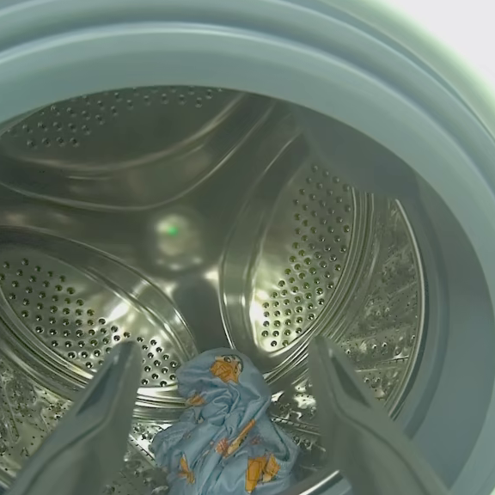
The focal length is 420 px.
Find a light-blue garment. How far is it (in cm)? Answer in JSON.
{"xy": [223, 477], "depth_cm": 40.8}
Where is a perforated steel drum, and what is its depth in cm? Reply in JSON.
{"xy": [146, 222], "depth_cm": 46.5}
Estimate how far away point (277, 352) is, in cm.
53.2
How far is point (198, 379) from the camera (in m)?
0.481
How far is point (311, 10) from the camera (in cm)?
11.8
